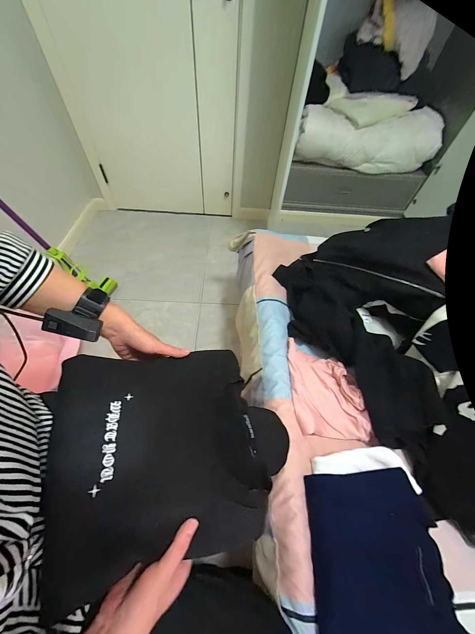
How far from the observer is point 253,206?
1.595 meters

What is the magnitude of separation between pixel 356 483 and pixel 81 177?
1872mm

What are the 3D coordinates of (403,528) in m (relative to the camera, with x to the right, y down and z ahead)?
(0.284, 0.361, 0.394)

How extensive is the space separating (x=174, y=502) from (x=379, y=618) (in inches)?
13.64

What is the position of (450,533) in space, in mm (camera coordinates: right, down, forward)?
(412, 419, 446)

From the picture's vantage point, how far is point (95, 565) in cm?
24.9

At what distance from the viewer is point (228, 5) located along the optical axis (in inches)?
36.23

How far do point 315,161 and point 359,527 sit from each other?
168.1 centimetres

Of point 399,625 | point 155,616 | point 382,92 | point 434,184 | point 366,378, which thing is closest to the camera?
point 155,616

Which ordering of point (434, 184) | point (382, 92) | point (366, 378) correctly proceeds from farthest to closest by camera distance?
point (434, 184), point (382, 92), point (366, 378)

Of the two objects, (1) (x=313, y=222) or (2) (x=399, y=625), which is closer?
(2) (x=399, y=625)

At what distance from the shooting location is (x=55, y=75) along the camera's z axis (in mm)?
1009

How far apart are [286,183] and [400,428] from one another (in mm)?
1463

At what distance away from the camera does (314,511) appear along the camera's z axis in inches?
16.54

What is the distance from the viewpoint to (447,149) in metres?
1.321

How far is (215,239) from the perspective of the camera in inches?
58.39

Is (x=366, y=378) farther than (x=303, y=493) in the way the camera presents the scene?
Yes

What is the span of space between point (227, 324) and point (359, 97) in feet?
4.768

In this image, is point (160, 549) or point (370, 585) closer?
point (160, 549)

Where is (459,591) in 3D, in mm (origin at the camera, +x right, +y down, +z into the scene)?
(386, 477, 401)

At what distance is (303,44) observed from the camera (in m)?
0.908

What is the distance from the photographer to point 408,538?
1.267 feet

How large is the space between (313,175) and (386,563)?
1.729 meters
